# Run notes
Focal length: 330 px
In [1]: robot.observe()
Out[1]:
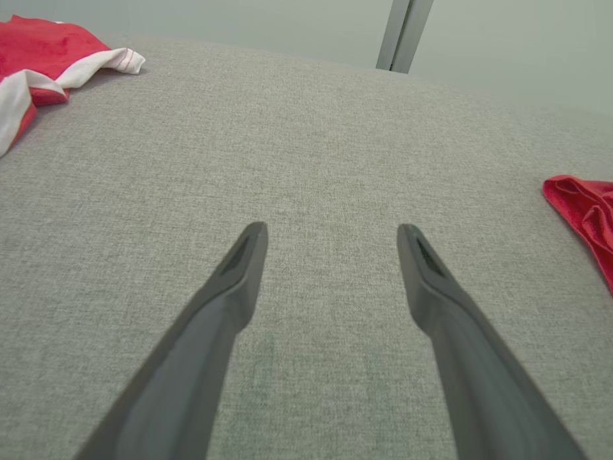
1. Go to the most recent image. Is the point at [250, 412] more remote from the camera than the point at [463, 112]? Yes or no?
no
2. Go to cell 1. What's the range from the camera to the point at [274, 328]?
about 15.0 centimetres
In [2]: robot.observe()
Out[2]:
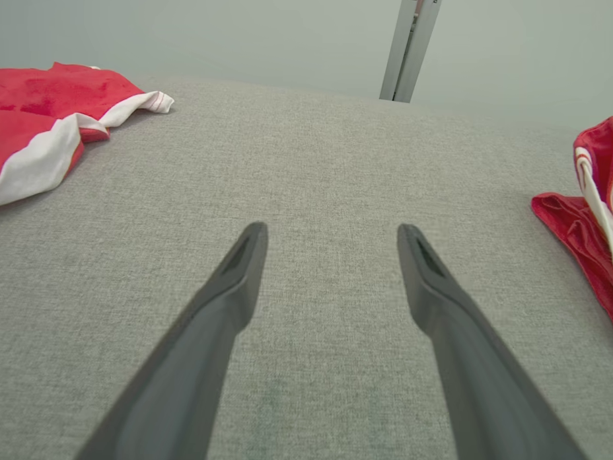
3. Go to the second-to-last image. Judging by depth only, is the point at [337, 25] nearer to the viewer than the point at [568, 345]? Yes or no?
no
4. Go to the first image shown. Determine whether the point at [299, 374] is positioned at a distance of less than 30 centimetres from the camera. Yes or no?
yes
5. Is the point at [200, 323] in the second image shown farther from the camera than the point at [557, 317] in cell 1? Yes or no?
no
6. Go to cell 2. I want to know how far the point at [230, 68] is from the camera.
about 69.5 centimetres
